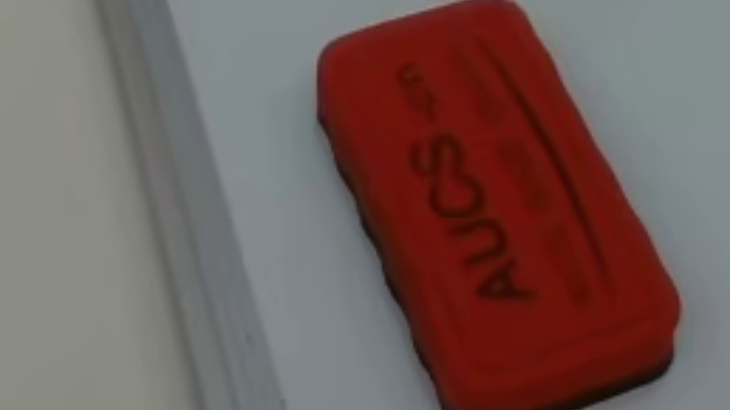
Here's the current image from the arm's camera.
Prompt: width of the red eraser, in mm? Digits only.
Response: 57

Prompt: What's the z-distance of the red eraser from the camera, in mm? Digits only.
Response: 381

